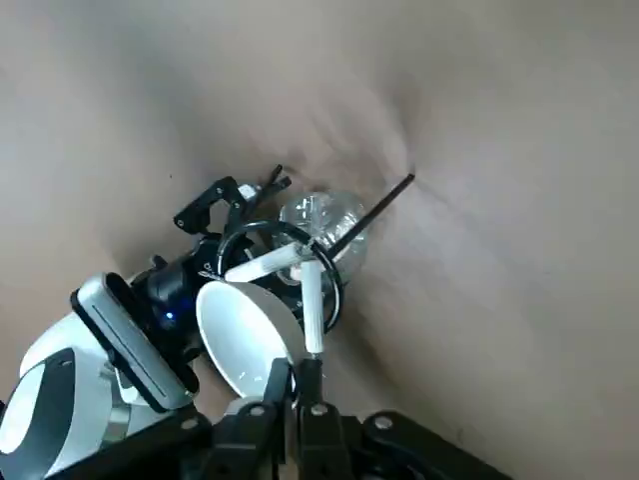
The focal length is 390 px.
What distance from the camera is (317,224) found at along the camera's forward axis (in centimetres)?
30.6

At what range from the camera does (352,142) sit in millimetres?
302

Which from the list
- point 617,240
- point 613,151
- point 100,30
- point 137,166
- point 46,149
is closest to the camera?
point 613,151

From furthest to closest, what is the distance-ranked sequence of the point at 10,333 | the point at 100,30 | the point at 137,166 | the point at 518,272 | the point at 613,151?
the point at 10,333
the point at 137,166
the point at 100,30
the point at 518,272
the point at 613,151

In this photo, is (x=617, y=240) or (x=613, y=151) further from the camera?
(x=617, y=240)

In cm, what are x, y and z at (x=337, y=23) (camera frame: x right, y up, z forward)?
(1.2, 15.2, 26.8)

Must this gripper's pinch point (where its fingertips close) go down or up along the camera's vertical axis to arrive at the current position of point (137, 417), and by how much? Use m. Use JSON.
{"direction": "down", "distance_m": 0.072}

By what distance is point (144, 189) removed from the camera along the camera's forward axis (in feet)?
1.356

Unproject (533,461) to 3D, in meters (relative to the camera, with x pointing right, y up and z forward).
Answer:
(0.206, -0.213, 0.372)

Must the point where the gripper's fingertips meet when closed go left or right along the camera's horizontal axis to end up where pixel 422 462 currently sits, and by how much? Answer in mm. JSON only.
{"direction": "right", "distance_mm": 32}

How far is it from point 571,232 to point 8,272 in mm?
767

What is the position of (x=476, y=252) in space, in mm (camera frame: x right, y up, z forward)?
(122, -8, 302)

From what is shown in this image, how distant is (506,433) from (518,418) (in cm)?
2.5

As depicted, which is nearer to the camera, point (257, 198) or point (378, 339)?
point (257, 198)

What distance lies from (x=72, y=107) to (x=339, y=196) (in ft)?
1.002

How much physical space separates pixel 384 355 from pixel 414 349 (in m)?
0.033

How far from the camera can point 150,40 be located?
0.331 m

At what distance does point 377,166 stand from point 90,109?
305 mm

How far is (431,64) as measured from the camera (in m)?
0.257

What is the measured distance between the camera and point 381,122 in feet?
0.939

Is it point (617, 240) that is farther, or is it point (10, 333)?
point (10, 333)

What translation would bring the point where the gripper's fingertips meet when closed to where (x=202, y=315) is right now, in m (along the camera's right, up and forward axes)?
(-0.047, 0.020, 0.025)

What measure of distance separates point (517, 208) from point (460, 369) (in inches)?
6.49

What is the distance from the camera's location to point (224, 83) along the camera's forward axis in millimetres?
322

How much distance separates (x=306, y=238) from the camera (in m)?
0.214

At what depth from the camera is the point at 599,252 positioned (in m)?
0.267

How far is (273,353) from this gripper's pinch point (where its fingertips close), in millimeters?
17
